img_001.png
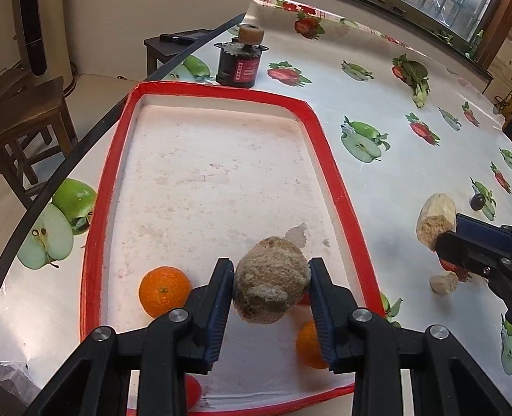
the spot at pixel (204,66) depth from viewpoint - 343 mm.
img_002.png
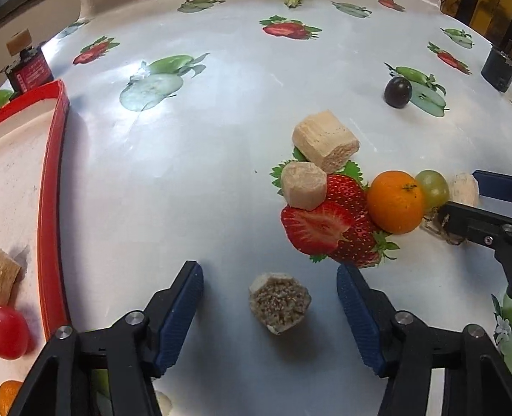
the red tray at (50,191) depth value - 125 mm.
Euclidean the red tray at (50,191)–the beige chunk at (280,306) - 147 mm.
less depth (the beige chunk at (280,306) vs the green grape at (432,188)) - The beige chunk.
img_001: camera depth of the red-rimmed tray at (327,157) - 254 mm.
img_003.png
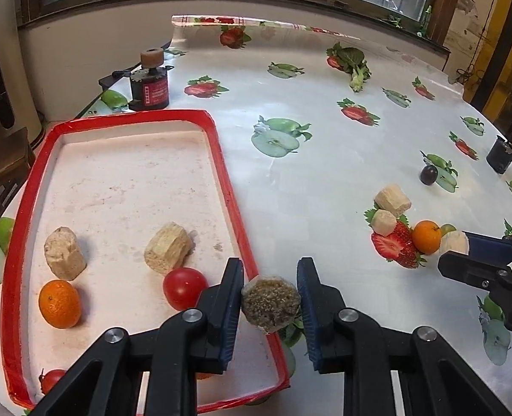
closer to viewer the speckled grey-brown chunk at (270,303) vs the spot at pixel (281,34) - The speckled grey-brown chunk at (270,303).
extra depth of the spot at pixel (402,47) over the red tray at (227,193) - 837 mm.
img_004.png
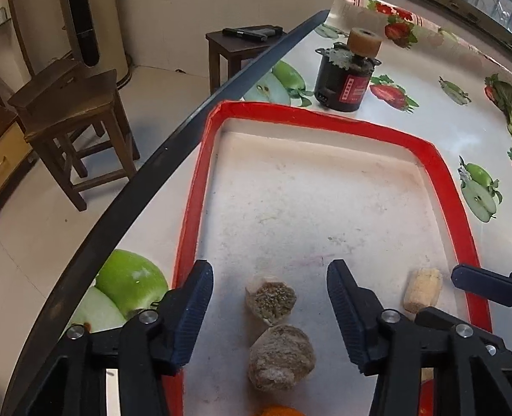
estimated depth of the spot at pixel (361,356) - 68 mm.
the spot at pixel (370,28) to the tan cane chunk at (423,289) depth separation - 264 mm.
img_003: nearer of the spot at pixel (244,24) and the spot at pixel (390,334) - The spot at pixel (390,334).
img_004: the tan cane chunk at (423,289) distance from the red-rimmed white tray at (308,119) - 151 mm.
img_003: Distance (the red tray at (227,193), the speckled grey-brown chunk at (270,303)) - 137 mm.
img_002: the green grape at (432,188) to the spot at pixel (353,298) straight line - 88 mm.
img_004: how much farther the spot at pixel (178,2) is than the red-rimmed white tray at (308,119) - 955 mm.
